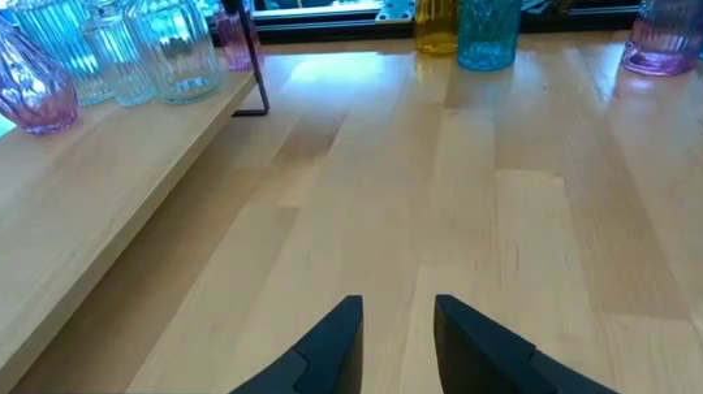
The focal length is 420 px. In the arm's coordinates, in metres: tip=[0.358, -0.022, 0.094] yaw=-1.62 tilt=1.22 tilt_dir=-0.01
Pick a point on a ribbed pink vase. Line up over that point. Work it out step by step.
Ribbed pink vase: at (29, 89)
Where the gripper would land: below the image
Offset right in the image ≈ -0.271 m
Offset up in the image ≈ 0.252 m
Image right, in the arm's axes = (cos(yaw), sin(yaw)) = (cos(-1.62), sin(-1.62)) = (-0.049, -0.999)
Image up, in the arm's axes = (-sin(yaw), cos(yaw)) = (0.999, -0.049)
Move = offset right * image right + offset up * image up = -0.271 * (-0.049, -0.999) + 0.252 * (0.999, -0.049) = (0.265, 0.258) m
New position = tip + move = (0.358, -0.022) + (0.265, 0.258) = (0.623, 0.236) m
Distance to move = sqrt(0.265^2 + 0.258^2) = 0.370 m
Lined up already (within 0.02 m)? 0.370 >= 0.02, so no
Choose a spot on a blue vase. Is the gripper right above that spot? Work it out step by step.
Blue vase: at (488, 43)
Where the gripper would land: below the image
Offset right in the image ≈ 0.122 m
Offset up in the image ≈ 0.398 m
Image right, in the arm's axes = (cos(yaw), sin(yaw)) = (cos(-1.62), sin(-1.62)) = (-0.049, -0.999)
Image up, in the arm's axes = (-sin(yaw), cos(yaw)) = (0.999, -0.049)
Move = offset right * image right + offset up * image up = 0.122 * (-0.049, -0.999) + 0.398 * (0.999, -0.049) = (0.392, -0.141) m
New position = tip + move = (0.358, -0.022) + (0.392, -0.141) = (0.750, -0.163) m
Distance to move = sqrt(0.392^2 + (-0.141)^2) = 0.417 m
Lined up (within 0.02 m)? 0.417 >= 0.02, so no
